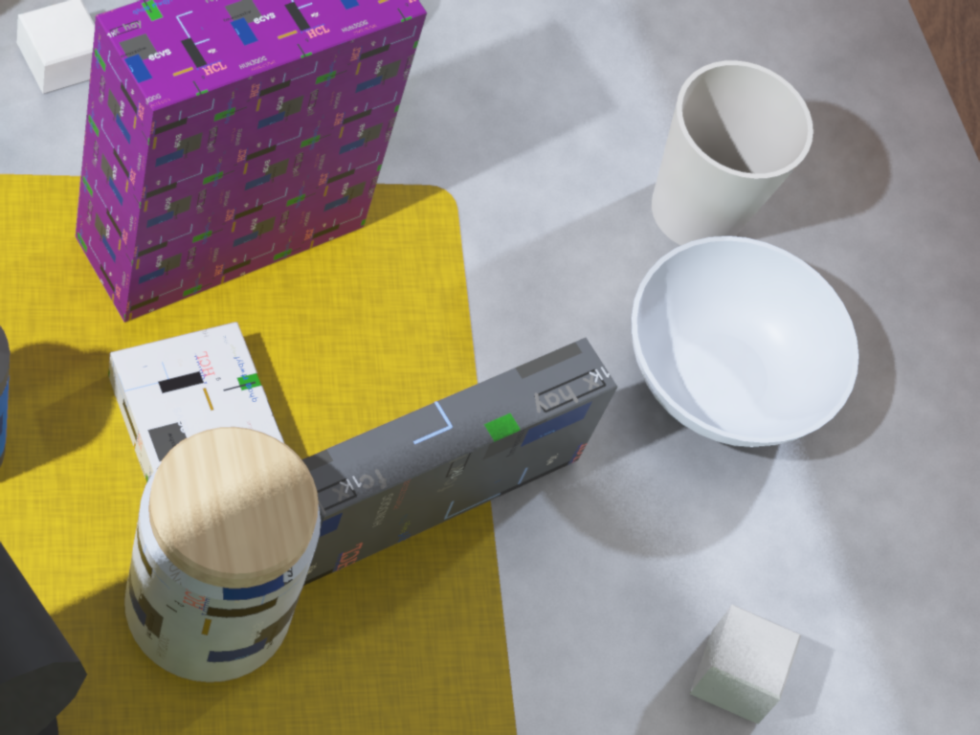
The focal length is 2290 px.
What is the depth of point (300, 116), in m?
1.195
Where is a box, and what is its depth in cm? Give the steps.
Pixel: (188, 390)
Opposite edges: (124, 419), (258, 379)
Span in pixels = √((258 − 124)² + (419 − 379)²) = 140 px
Real span ≈ 7.6 cm
Distance from the camera = focal length × real span / span in pixels = 2290 × 7.6 / 140 = 124.3 cm
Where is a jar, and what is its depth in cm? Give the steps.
Pixel: (221, 553)
Opposite edges: (137, 526), (303, 581)
Span in pixels = √((303 − 137)² + (581 − 526)²) = 175 px
Real span ≈ 8.5 cm
Distance from the camera = focal length × real span / span in pixels = 2290 × 8.5 / 175 = 111.2 cm
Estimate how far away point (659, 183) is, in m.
1.376
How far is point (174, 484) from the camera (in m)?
1.100
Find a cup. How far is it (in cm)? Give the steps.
Pixel: (737, 137)
Opposite edges: (714, 237), (758, 65)
Span in pixels = √((758 − 714)² + (237 − 65)²) = 178 px
Real span ≈ 10.5 cm
Distance from the camera = focal length × real span / span in pixels = 2290 × 10.5 / 178 = 135.1 cm
